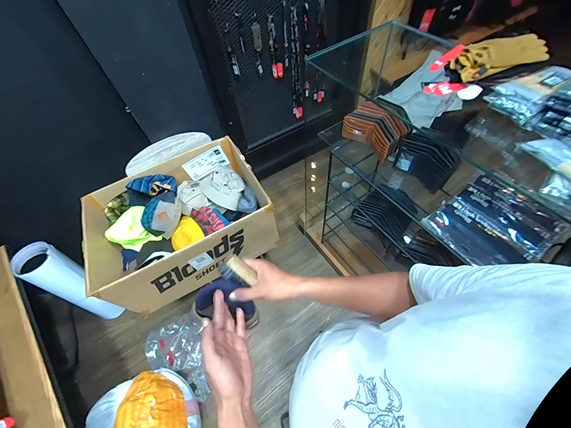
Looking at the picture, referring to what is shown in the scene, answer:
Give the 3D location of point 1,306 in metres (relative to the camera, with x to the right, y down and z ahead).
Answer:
(-1.091, 0.354, 0.957)

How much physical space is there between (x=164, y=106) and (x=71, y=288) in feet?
3.23

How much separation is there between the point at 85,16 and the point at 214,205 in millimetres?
745

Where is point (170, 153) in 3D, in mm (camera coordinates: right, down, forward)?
(-543, -285, 1180)

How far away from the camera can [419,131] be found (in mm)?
796

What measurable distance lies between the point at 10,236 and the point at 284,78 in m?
1.63

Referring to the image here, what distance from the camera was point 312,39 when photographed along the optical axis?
4.809ft

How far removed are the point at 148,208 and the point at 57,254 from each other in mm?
472

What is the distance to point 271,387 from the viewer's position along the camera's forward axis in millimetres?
1323

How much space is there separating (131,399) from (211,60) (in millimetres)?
1563

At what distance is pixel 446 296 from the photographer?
0.32 m

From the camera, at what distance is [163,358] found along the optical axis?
138.3 cm

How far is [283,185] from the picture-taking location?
203.4cm

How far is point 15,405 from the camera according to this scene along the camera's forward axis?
788mm

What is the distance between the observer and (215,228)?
3.463 ft

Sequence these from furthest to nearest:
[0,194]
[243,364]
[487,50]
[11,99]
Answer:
1. [0,194]
2. [11,99]
3. [487,50]
4. [243,364]

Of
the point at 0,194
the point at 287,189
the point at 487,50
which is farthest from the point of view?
the point at 287,189

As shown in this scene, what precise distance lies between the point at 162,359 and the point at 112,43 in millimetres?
1487

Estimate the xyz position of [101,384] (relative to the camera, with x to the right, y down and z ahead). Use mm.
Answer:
(-973, 897, 1313)

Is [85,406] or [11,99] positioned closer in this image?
[11,99]

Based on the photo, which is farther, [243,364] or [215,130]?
[215,130]

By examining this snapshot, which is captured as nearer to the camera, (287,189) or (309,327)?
(309,327)

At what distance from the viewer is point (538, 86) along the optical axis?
1.732 feet
